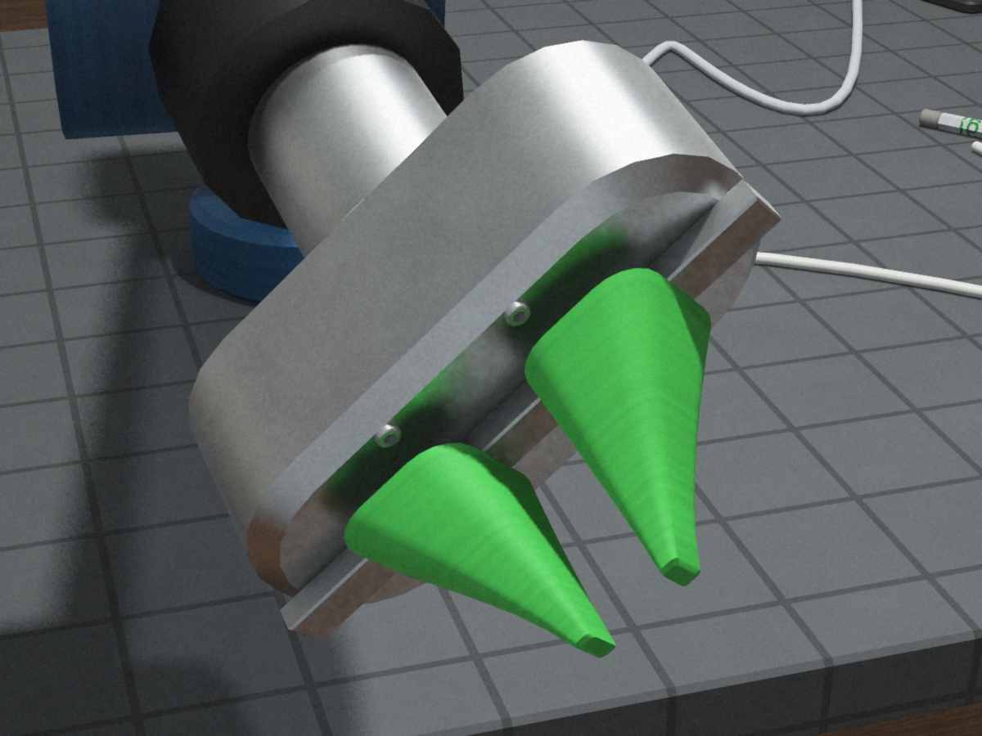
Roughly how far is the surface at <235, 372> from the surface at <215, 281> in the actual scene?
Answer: 0.450m
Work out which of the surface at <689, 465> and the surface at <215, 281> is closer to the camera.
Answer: the surface at <689, 465>
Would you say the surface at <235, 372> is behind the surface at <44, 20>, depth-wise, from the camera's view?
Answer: no
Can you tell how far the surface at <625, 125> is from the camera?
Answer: 0.335m
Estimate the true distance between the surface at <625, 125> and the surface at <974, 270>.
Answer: 0.536m
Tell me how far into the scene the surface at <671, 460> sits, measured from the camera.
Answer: 0.324m
